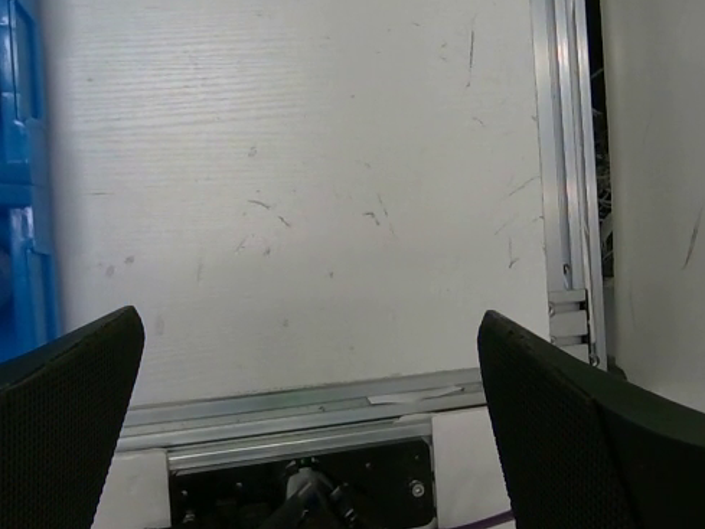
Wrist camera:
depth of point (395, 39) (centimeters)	44
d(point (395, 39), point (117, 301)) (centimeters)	29
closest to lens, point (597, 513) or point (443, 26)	point (597, 513)
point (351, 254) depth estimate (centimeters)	44
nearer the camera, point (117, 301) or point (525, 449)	point (525, 449)
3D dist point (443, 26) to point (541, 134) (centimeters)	12
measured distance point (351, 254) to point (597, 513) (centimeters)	36
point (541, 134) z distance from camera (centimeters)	48
